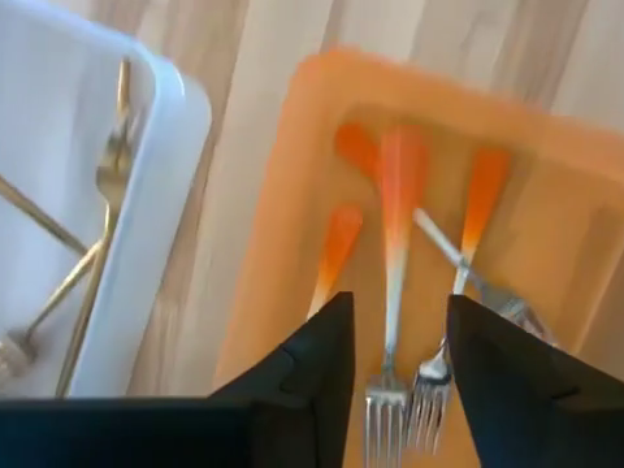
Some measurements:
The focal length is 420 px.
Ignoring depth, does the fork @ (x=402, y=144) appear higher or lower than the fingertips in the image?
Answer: higher
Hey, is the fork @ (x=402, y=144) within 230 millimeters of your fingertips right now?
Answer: yes
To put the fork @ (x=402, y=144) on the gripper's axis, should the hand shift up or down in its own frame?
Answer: up
